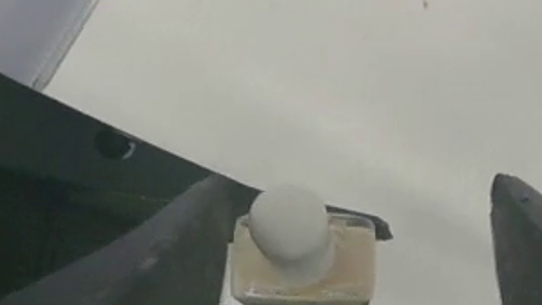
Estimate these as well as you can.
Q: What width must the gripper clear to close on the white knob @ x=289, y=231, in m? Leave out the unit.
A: 0.018
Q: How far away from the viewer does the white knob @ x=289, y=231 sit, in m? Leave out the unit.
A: 0.174
